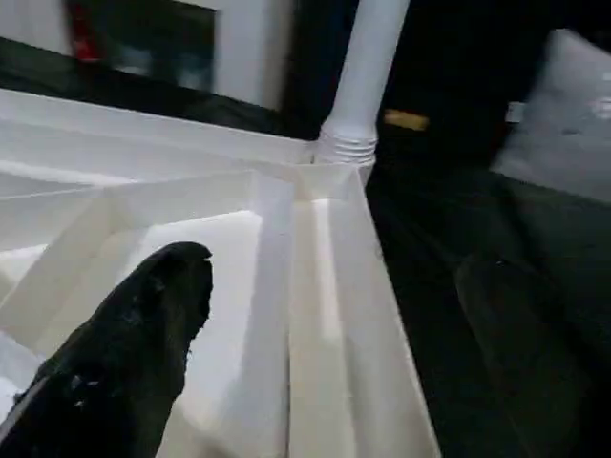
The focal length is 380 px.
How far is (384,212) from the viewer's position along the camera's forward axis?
0.352 m

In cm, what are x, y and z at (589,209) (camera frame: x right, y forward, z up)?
(33.1, 43.4, 2.7)

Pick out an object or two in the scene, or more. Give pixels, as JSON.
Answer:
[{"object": "corner socket", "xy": [348, 147]}]

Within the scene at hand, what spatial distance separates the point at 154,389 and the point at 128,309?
0.64 inches

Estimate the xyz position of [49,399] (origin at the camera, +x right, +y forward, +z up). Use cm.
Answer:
(-3.5, 5.1, -2.3)

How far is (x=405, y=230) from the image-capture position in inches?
13.03

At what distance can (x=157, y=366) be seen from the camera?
2.71 inches

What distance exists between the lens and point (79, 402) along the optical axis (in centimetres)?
5.3

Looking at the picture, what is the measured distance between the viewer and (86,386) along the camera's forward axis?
5.4 centimetres

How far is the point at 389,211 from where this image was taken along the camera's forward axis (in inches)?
13.97

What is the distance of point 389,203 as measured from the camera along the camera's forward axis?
1.206ft

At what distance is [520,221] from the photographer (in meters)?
0.381
